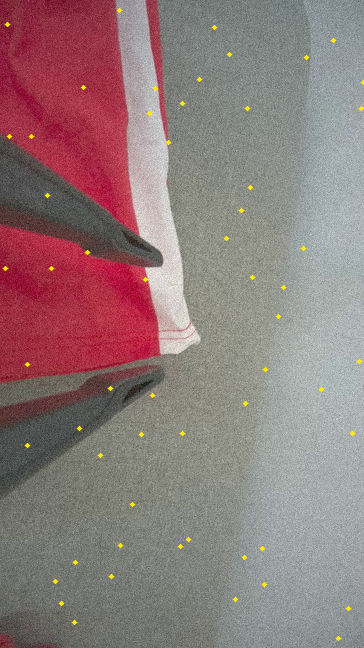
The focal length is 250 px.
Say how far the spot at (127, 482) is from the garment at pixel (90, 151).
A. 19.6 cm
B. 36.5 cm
A
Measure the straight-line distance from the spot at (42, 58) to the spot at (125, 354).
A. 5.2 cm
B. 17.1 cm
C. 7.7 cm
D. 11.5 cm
B
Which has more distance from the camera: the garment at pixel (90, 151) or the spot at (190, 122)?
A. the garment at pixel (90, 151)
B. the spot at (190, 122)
B
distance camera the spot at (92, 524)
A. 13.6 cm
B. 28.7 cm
A
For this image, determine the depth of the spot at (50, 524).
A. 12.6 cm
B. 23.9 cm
A
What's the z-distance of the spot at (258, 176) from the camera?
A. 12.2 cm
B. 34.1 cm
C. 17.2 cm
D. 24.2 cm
D
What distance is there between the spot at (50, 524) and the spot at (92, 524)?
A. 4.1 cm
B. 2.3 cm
B
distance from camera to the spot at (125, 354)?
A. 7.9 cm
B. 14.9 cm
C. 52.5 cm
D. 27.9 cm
B
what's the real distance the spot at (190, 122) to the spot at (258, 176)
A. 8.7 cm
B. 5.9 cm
A
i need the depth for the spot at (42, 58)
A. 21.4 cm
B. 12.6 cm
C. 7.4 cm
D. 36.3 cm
B
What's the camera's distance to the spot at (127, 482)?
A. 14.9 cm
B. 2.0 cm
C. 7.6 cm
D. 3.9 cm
A
